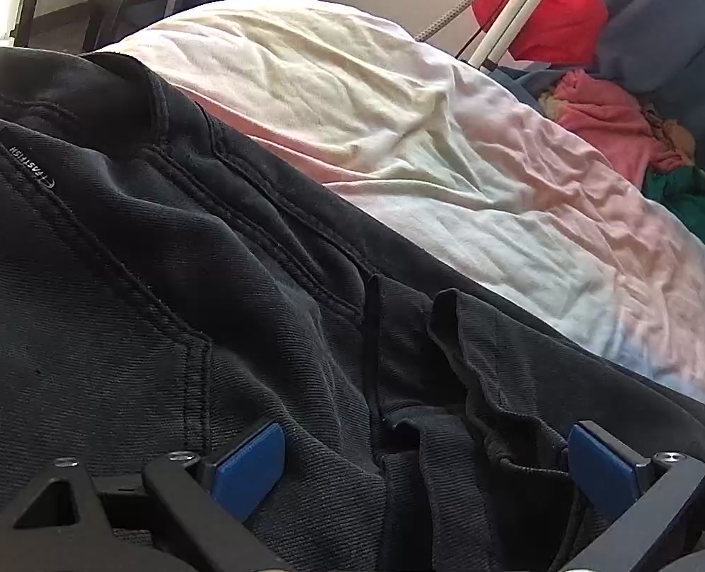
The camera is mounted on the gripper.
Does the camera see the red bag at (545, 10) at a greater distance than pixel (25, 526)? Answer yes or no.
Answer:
Yes
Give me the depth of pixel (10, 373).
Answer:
Its depth is about 13.8 cm.
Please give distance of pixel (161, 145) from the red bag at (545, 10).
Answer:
The distance is about 130.5 cm.
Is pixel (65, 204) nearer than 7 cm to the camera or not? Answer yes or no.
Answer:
No
